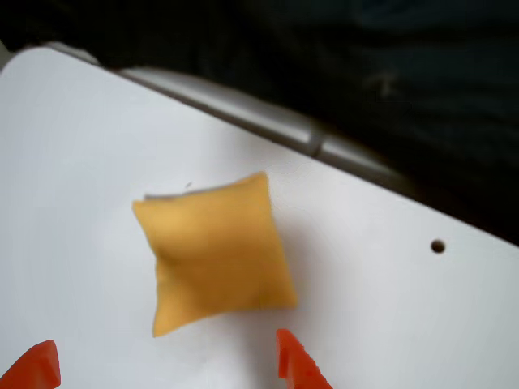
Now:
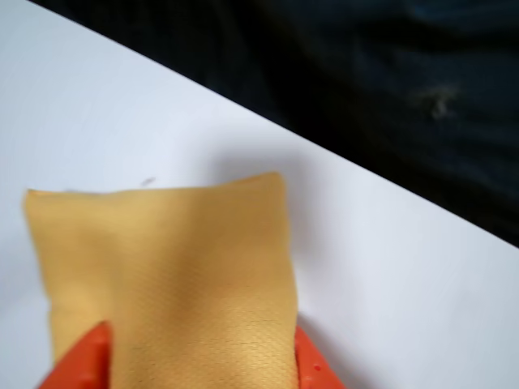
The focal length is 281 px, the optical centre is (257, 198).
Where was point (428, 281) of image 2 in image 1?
[370, 222]
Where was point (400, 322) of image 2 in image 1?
[351, 247]
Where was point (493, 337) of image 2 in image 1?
[412, 252]
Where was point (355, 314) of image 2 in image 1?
[324, 245]
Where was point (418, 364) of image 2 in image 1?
[362, 269]
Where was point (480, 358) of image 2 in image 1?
[402, 265]
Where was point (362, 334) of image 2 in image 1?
[328, 255]
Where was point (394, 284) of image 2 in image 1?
[348, 226]
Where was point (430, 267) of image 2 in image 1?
[372, 213]
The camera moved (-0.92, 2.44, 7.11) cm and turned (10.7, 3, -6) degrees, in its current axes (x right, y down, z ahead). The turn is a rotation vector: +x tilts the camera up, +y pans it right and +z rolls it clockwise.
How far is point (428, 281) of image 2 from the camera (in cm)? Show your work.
Match in image 1: (370, 222)
Lens distortion: small
Corrected for the turn = (370, 222) rotated by (-10.7, -3, 6) degrees = (351, 287)
Shift in x = 351 - 428 = -77 px
Pixels from centre = 351 - 257 = 94 px
Depth = (focal length * move right - pixels from centre * move ahead) / shift = (281 * (-0.92) - 94 * 7.11) / (-77) = (-258.52 - 668.34) / (-77) = -926.86 / (-77) = 12.0 cm
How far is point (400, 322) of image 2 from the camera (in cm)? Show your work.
Match in image 1: (351, 247)
Lens distortion: small
Corrected for the turn = (351, 247) rotated by (-10.7, -3, 6) degrees = (331, 312)
Shift in x = 331 - 400 = -69 px
Pixels from centre = 331 - 257 = 74 px
Depth = (focal length * move right - pixels from centre * move ahead) / shift = (281 * (-0.92) - 74 * 7.11) / (-69) = (-258.52 - 526.14) / (-69) = -784.66 / (-69) = 11.4 cm
